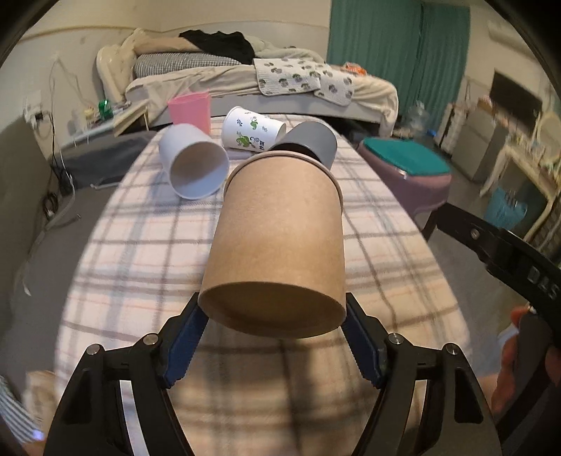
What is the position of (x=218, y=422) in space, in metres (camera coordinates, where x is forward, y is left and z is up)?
(0.099, 0.035, -0.117)

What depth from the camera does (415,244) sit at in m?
0.204

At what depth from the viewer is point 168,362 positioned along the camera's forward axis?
6.3cm

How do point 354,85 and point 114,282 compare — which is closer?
point 114,282

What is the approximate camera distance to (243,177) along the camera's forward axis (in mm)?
115

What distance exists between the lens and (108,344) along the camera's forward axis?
4.78 inches

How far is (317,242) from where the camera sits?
0.290 feet

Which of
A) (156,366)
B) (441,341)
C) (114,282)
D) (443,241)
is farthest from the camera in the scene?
(443,241)

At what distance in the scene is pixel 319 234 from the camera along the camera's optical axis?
0.091 metres

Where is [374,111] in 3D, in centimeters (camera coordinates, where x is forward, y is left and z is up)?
(127.1, -76.7, 96.8)

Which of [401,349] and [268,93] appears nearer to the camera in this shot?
[401,349]

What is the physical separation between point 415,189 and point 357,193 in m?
0.282

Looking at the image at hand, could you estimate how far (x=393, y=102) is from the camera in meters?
1.199

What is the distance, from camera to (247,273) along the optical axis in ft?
0.251

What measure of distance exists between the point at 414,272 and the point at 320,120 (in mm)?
424

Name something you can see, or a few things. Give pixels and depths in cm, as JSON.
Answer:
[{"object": "leaf-printed cup", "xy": [252, 133], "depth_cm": 27.9}, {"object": "white cup", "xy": [193, 165], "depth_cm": 23.8}, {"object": "brown paper cup", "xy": [277, 242], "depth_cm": 8.3}, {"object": "pink cup", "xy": [191, 109], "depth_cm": 25.6}, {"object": "plaid-covered table", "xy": [140, 245], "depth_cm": 19.0}, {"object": "grey cup", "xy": [312, 144], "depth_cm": 20.0}]

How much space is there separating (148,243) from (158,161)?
0.607 ft

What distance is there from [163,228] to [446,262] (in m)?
1.205
